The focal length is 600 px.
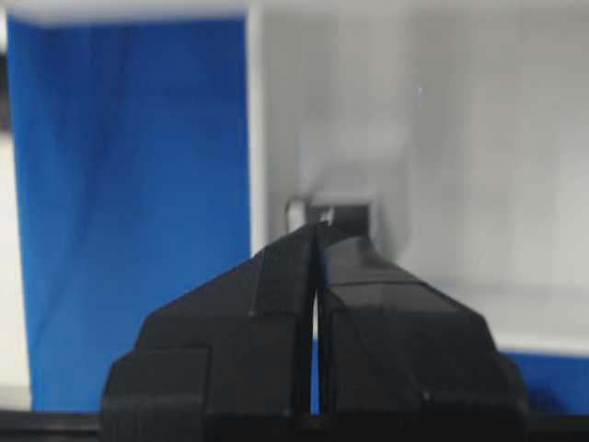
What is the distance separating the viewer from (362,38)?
1.195 ft

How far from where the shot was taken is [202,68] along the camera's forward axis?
0.389 m

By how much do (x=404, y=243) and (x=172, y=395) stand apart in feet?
1.007

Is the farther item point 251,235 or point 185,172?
point 185,172

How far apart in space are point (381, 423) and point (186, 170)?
33.8 centimetres

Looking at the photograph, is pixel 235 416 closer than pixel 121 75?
Yes

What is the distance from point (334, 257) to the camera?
12.3 centimetres

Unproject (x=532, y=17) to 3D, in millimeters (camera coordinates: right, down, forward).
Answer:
(138, -121, 342)

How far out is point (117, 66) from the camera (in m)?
0.400

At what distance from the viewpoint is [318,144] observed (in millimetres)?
378

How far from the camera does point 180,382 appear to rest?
7.9cm

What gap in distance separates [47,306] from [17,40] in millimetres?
186

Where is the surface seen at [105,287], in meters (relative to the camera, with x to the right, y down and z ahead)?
(-0.131, 0.041, 0.423)

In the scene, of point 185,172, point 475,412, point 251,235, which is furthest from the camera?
point 185,172

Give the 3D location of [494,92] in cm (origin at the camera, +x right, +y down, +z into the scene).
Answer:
(12.0, -8.1, 35.2)

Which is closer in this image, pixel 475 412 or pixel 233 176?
pixel 475 412

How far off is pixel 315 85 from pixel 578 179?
0.166 meters

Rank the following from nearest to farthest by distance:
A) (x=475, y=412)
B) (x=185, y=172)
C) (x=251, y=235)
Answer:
(x=475, y=412), (x=251, y=235), (x=185, y=172)

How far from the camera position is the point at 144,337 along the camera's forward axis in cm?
8.2

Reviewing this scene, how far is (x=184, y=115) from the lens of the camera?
396 mm

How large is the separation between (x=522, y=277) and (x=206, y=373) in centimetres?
31.9

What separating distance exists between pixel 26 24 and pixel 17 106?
5.5 cm

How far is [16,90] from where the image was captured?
1.359 feet
